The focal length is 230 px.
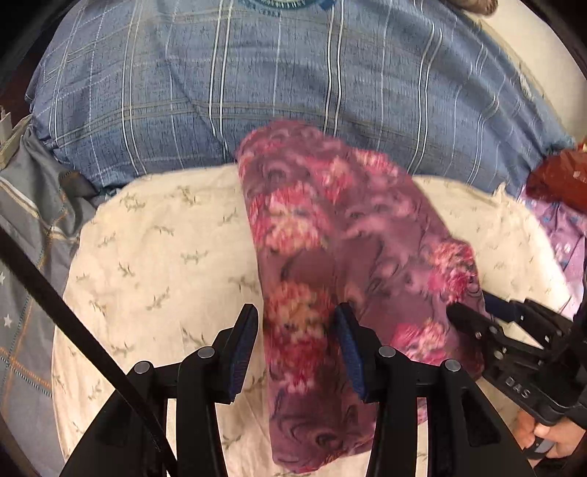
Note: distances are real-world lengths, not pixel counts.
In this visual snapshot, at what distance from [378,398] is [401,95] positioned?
43.2cm

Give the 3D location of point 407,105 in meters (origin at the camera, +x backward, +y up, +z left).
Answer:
(-0.318, 0.252, -0.203)

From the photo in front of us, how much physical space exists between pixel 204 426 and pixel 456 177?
58.6cm

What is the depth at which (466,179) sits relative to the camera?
42.3 cm

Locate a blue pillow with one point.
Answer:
(293,84)

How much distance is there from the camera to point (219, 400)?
61 mm

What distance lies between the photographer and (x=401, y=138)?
356 mm

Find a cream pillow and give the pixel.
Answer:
[154, 257]

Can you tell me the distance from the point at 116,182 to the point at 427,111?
581mm

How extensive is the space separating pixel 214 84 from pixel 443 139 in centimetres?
43.6

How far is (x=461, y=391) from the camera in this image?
0.05 metres

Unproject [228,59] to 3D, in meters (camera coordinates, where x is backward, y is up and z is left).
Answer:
(-0.213, 0.241, 0.088)

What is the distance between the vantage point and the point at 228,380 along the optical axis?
6.6 cm

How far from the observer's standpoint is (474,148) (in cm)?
37.6

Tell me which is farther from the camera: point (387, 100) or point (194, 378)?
point (387, 100)

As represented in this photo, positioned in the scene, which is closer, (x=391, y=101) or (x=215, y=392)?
(x=215, y=392)

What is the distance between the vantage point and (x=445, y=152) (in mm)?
379

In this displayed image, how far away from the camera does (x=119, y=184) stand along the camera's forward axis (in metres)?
0.29

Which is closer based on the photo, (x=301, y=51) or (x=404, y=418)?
(x=404, y=418)
